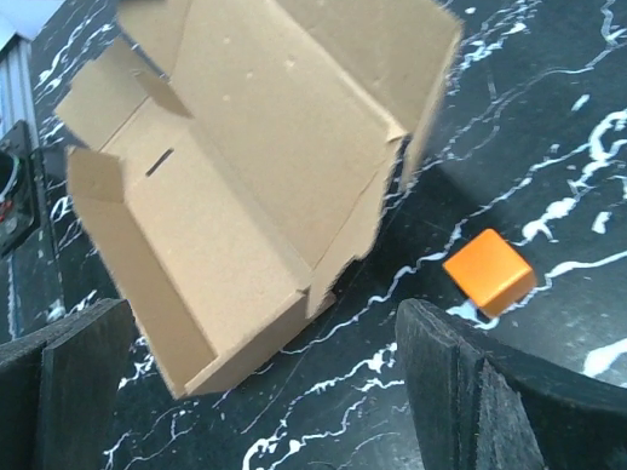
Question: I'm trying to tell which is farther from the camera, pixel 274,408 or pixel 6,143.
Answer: pixel 6,143

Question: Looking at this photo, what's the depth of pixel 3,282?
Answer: about 19.9 inches

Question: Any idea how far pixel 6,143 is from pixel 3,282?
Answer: about 8.4 inches

